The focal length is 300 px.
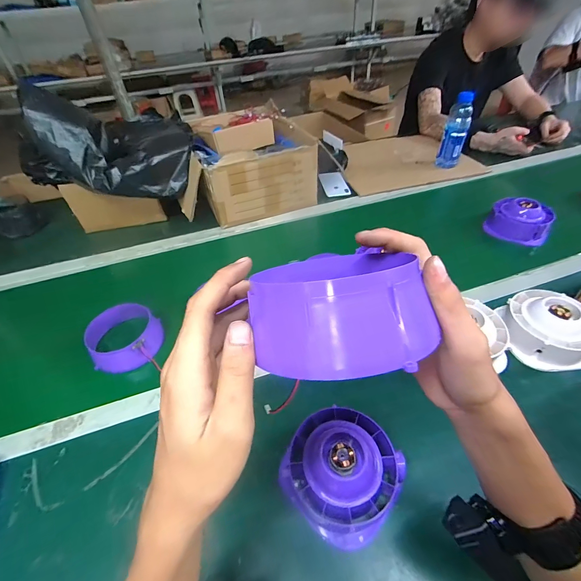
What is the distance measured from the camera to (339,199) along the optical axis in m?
0.897

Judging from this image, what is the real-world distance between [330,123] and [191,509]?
6.104 ft

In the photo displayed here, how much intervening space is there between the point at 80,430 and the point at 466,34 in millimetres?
1685

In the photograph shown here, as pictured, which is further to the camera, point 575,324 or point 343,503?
point 575,324

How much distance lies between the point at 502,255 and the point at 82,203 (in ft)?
5.068

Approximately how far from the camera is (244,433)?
6.65 inches

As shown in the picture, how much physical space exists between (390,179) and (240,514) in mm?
1014

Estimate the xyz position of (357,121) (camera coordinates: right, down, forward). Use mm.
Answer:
(518, -1297, 2345)

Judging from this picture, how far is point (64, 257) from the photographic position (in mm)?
877

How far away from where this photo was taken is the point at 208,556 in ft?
1.120

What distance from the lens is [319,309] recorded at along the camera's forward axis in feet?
0.604

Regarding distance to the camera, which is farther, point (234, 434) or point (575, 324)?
point (575, 324)

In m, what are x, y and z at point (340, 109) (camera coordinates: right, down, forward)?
(0.404, -1.453, 2.453)

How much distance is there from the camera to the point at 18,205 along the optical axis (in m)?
0.852

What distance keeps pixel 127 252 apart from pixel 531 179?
4.746 ft

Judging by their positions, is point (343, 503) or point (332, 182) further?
point (332, 182)

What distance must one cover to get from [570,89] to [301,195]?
158.6cm

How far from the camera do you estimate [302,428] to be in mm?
399

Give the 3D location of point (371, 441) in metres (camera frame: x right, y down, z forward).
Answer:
(0.100, 0.187, 0.378)

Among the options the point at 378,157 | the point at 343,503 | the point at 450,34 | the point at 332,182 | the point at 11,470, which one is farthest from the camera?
the point at 450,34

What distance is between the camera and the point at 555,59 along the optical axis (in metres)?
1.296

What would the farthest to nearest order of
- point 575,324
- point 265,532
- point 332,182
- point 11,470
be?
point 332,182, point 575,324, point 11,470, point 265,532

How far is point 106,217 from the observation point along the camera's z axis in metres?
0.819
